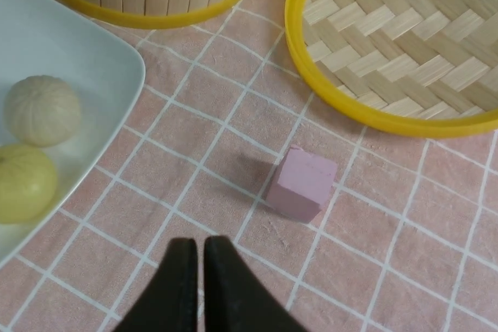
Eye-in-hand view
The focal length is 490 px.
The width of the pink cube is 3.8 cm.
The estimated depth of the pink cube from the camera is 32.7 cm.
